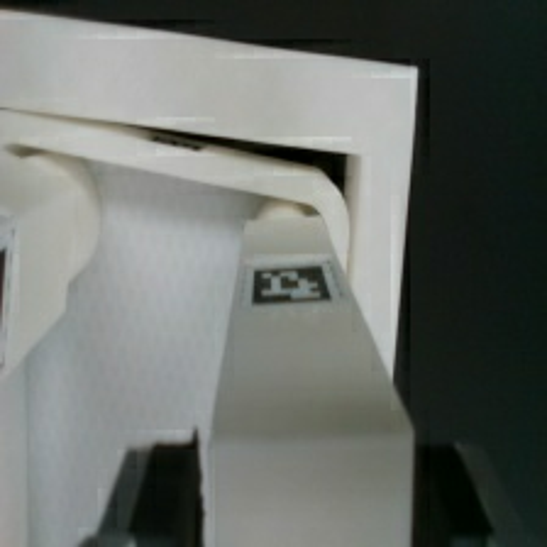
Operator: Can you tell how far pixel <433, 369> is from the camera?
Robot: 20 cm
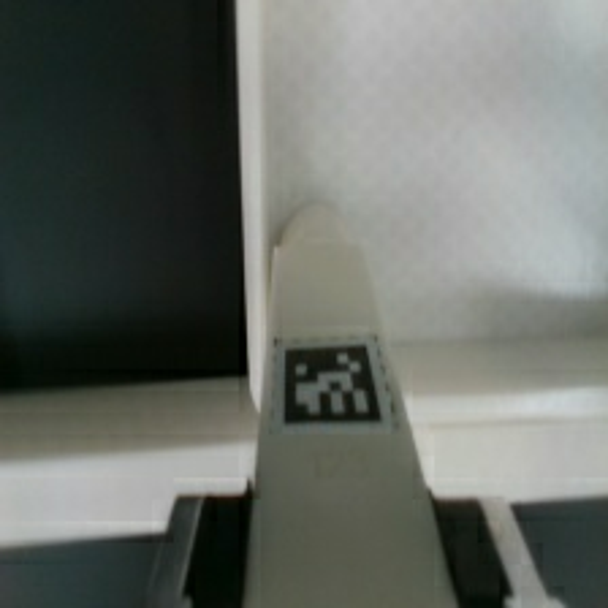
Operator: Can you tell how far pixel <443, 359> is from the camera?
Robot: 18 cm
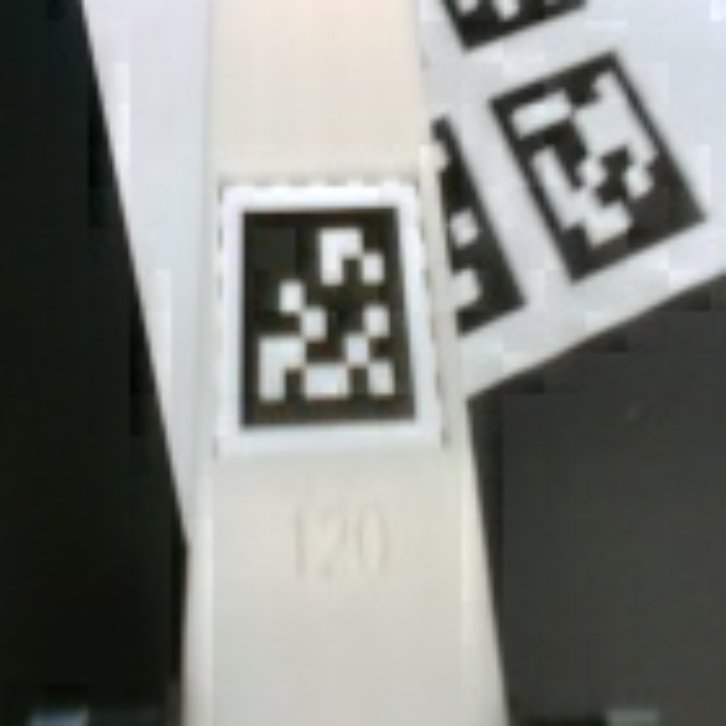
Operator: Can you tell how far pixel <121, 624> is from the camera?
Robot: 18 cm
